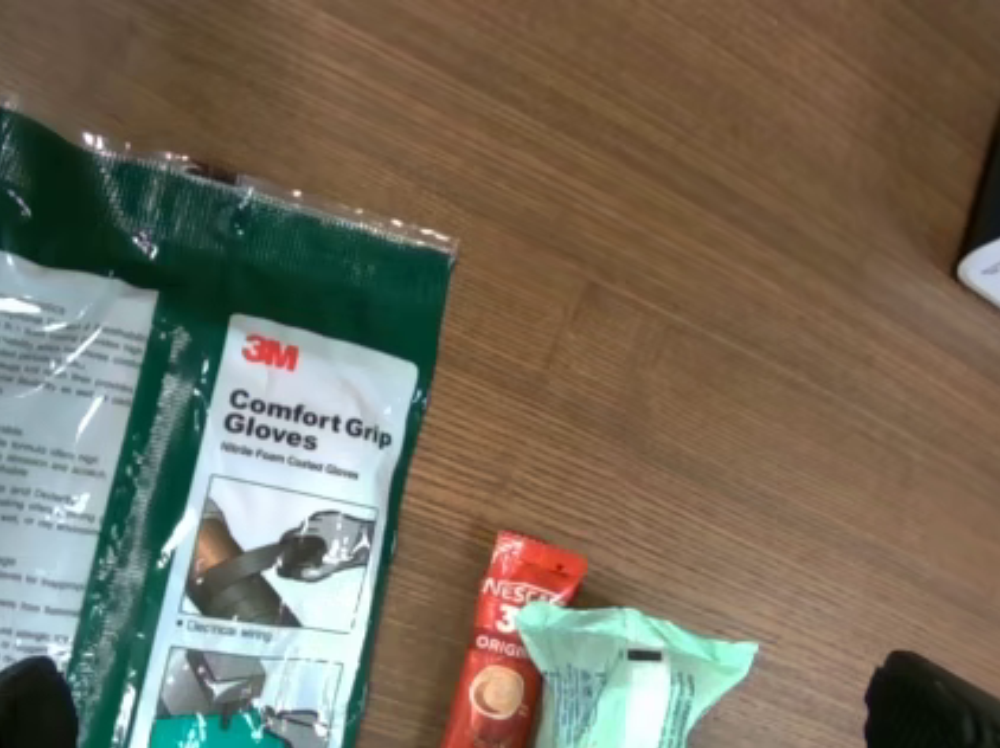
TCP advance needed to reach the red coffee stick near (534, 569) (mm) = 135
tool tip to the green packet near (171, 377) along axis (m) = 0.126
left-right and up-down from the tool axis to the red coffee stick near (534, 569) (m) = right 0.019 / down 0.080
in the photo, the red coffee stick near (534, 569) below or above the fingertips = above
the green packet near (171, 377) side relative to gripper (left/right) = left
